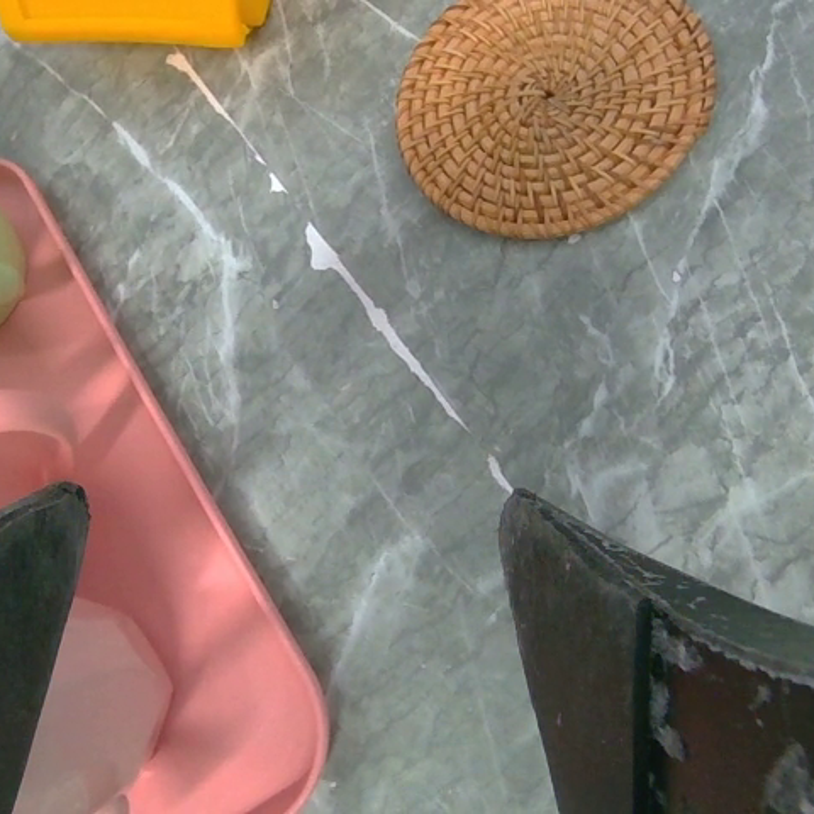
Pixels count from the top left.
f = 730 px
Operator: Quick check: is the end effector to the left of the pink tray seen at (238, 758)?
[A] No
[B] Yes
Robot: [A] No
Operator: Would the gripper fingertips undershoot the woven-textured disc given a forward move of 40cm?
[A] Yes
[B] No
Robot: [B] No
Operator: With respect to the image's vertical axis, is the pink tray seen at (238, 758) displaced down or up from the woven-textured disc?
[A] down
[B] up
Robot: [A] down
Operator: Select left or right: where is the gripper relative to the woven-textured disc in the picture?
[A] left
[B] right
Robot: [A] left
